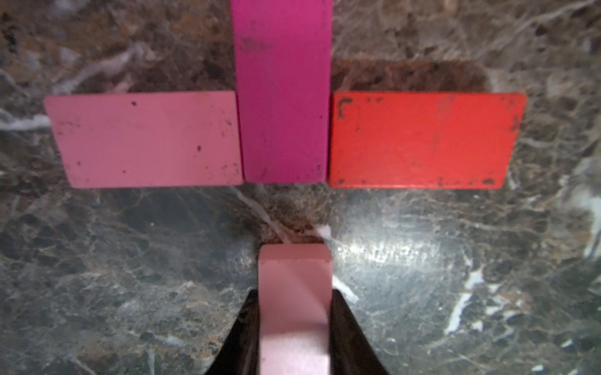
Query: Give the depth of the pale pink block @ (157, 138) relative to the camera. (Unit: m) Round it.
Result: 0.07
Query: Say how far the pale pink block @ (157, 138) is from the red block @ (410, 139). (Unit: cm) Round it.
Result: 8
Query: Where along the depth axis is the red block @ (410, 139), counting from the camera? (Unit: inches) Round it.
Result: 3
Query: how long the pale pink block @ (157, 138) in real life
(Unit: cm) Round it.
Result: 6
